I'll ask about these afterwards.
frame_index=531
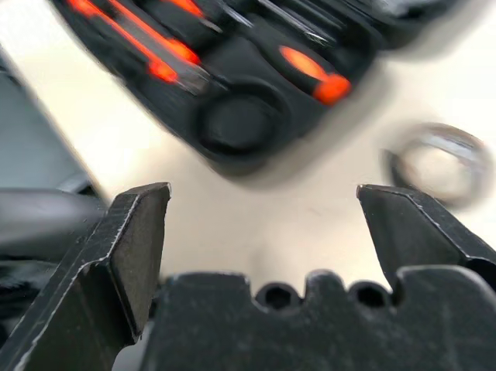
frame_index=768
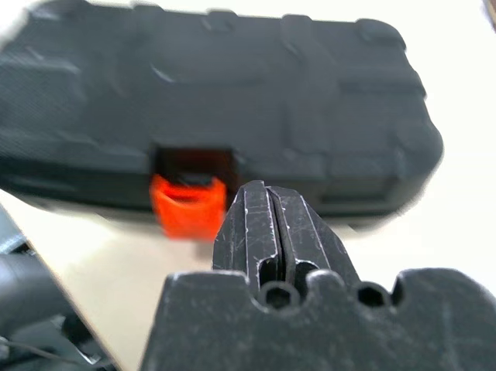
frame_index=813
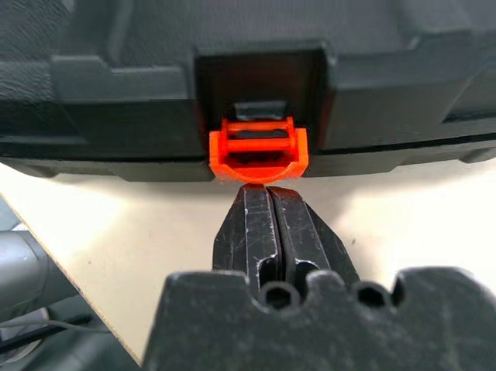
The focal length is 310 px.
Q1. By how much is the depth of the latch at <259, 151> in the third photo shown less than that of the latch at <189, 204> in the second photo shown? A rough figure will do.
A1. 2 inches

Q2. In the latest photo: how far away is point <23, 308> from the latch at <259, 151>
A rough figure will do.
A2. about 14 inches

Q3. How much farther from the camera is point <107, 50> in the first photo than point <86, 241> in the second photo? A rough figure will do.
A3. 1 inch

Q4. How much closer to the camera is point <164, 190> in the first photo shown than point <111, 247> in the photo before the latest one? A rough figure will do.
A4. 3 inches

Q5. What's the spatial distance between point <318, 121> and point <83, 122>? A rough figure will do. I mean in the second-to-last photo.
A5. about 4 inches

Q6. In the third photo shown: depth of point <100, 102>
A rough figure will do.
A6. about 3 inches

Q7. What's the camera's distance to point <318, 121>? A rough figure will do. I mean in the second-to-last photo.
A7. about 6 inches

